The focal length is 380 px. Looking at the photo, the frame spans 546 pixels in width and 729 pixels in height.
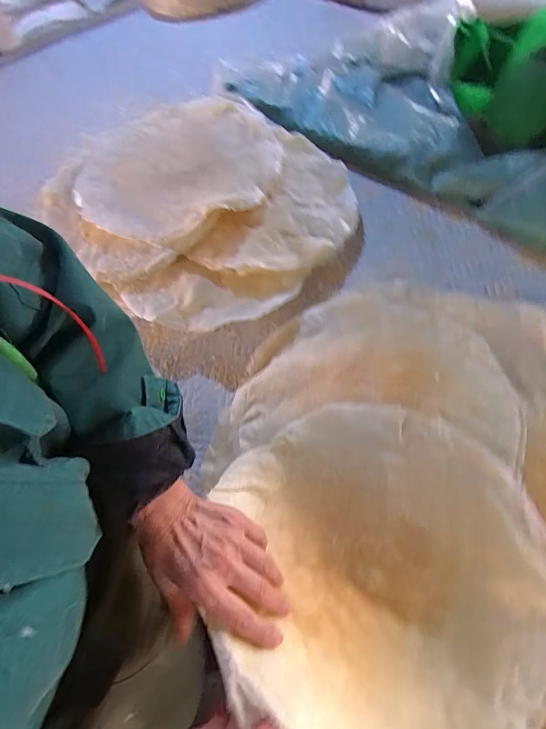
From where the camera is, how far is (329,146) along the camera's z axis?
0.804 metres

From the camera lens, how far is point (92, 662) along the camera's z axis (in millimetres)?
310

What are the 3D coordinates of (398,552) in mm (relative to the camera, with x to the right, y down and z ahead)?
(135, 203, 413)

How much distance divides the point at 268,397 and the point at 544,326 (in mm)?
398

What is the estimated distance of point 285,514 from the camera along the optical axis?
0.447 m

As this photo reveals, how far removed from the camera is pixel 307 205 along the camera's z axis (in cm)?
69.4

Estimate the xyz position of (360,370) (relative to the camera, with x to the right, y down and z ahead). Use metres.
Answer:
(0.124, 0.008, 0.539)

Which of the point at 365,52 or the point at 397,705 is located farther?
the point at 365,52

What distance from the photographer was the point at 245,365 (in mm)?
607

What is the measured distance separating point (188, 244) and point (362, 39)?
78.4cm

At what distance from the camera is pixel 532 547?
38.8cm

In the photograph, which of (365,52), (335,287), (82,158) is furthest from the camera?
(365,52)

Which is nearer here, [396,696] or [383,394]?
[396,696]

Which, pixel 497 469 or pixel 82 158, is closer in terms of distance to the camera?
pixel 497 469

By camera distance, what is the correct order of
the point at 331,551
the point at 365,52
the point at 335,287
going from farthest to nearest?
1. the point at 365,52
2. the point at 335,287
3. the point at 331,551

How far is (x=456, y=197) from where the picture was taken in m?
0.695

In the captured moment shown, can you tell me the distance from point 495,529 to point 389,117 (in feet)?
2.754

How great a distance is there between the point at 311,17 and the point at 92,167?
818mm

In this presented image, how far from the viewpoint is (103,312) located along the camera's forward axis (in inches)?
12.79

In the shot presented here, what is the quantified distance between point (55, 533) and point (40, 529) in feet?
0.042

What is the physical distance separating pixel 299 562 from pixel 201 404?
0.268 metres

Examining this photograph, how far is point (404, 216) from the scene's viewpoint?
2.403ft

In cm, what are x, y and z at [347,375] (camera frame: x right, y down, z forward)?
(10.6, 1.6, 54.0)
